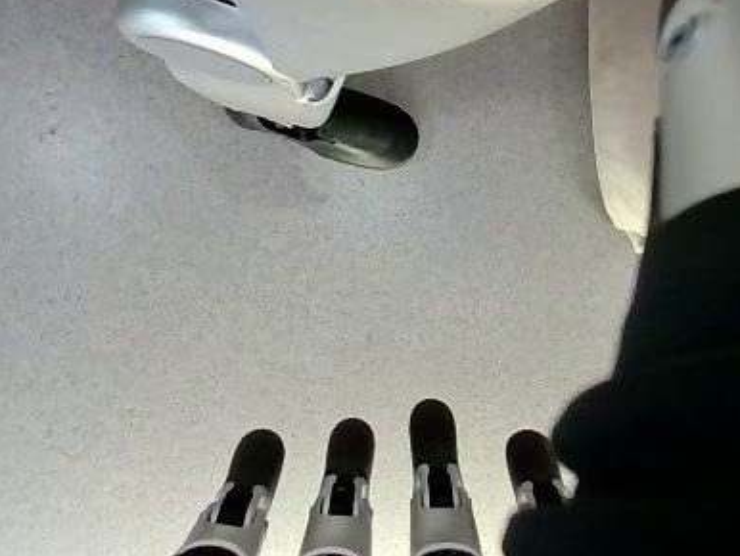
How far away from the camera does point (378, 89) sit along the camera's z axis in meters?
0.552

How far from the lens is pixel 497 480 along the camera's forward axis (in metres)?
0.649

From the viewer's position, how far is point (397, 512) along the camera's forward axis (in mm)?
644

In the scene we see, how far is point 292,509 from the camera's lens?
63.0 cm
